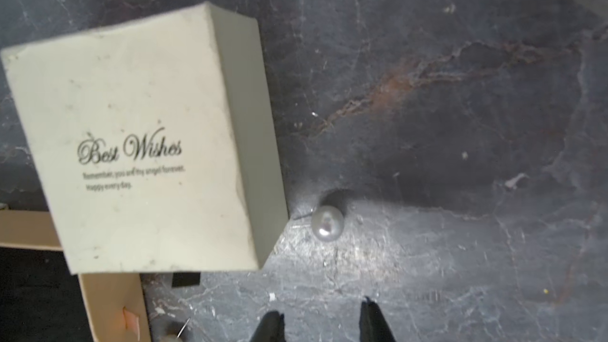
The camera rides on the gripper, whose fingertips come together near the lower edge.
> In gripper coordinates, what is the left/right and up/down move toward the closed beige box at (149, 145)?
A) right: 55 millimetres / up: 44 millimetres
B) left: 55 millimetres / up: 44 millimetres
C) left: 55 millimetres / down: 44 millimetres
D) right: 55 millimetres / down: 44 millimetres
B) left: 55 millimetres / up: 44 millimetres
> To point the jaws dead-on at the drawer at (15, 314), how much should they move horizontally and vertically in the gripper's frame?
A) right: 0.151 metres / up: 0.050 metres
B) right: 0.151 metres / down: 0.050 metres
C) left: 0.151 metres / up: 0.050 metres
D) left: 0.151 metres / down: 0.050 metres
D) left: 0.151 metres / down: 0.050 metres
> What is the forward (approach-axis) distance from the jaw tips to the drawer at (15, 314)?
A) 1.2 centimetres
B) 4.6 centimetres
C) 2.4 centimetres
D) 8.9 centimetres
B) 4.6 centimetres
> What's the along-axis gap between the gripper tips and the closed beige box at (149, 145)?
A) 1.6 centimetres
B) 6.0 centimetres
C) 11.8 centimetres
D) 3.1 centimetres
D) 3.1 centimetres
